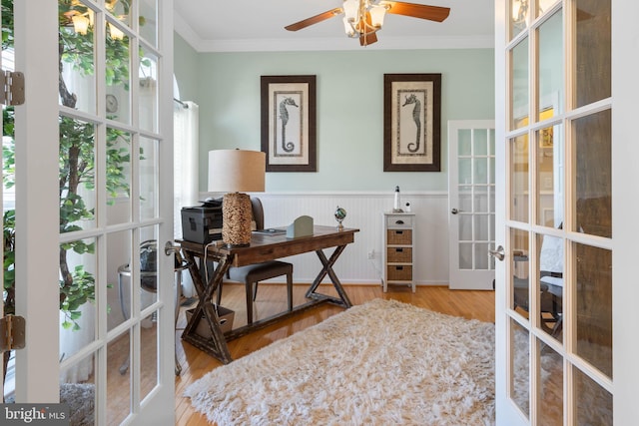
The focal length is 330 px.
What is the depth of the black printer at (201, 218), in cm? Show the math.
Edge pixels: (206, 200), (206, 244)
Real span ~ 30.8 cm
Apparent span = 244 - 200 = 44 px
Depth = focal length * real span / apparent span = 330 * 30.8 / 44 = 231.0 cm
